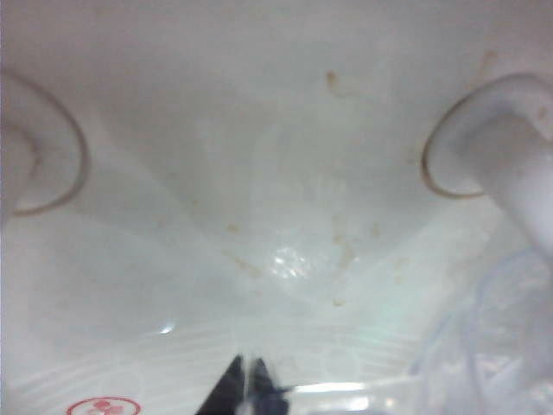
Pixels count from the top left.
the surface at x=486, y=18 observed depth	7.0 cm
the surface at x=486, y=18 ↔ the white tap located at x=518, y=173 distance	3.0 cm
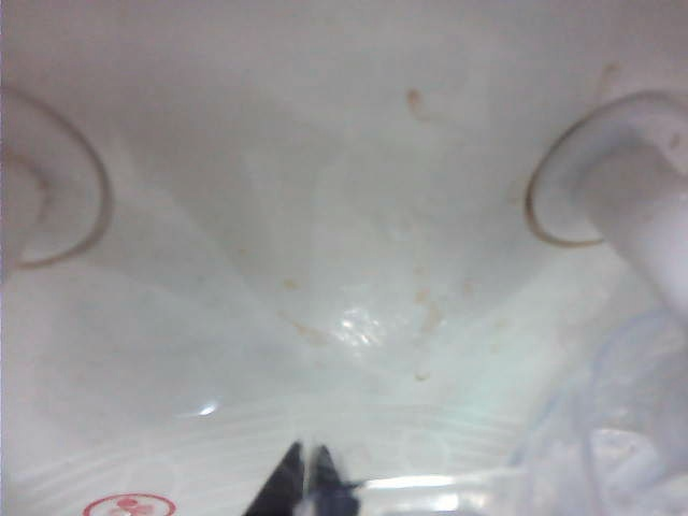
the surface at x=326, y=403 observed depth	12.3 cm
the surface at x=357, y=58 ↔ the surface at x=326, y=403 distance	8.6 cm
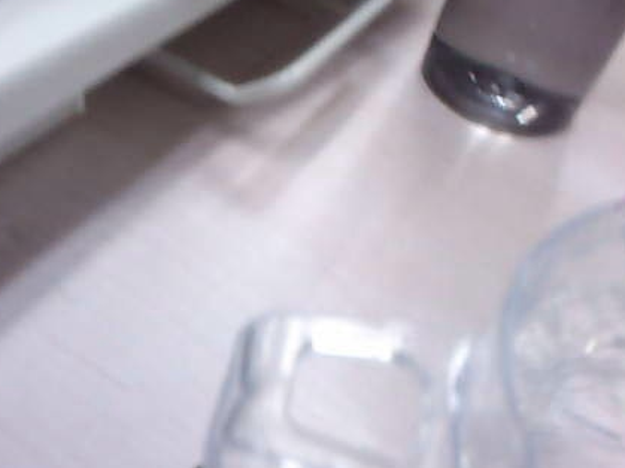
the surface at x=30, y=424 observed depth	15.7 cm
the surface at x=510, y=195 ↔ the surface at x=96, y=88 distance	15.5 cm
